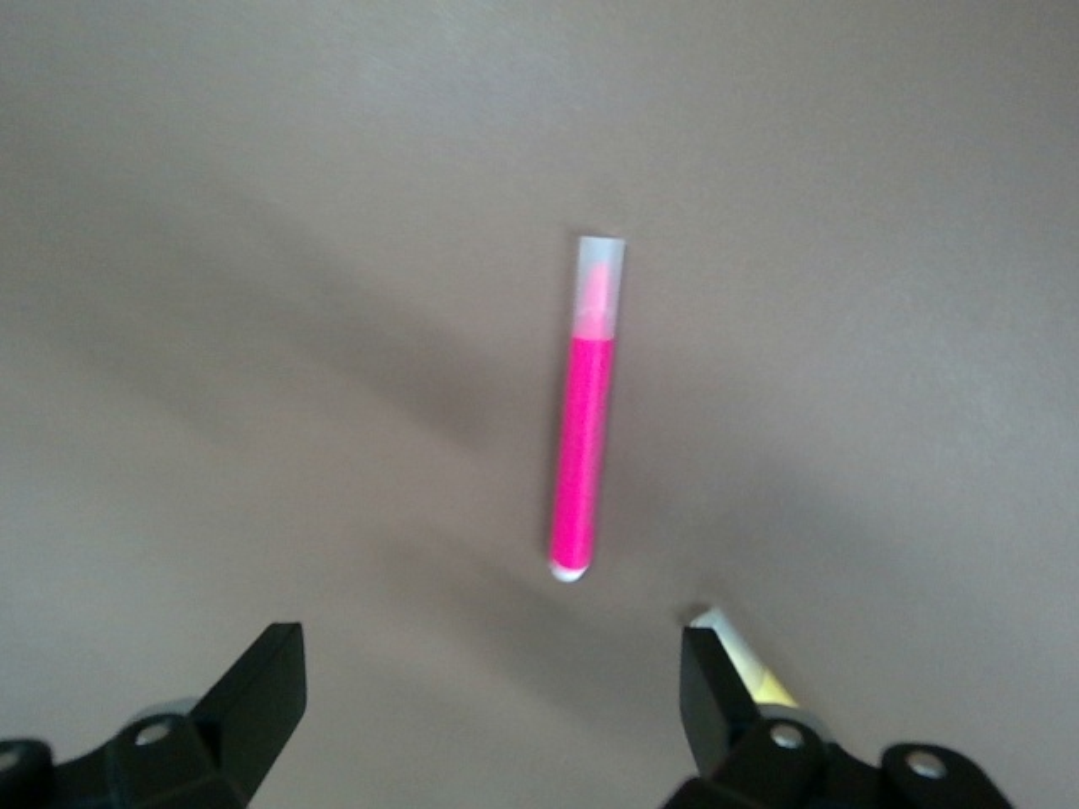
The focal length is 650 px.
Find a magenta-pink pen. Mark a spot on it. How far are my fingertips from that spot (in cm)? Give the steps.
Where the fingertips would meet: at (500, 644), depth: about 16.4 cm
Magenta-pink pen: at (601, 253), depth: about 22.7 cm
Forward = object depth - fingertip depth = 22.7 - 16.4 = 6.3 cm
Right of the fingertips: about 3.1 cm
Down from the fingertips: about -11.3 cm
Distance = sqrt(forward^2 + right^2 + down^2) = sqrt(6.3^2 + 3.1^2 + (-11.3)^2) = 13.3 cm
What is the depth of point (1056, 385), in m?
0.243
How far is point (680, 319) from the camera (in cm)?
24.0
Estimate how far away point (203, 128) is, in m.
0.226
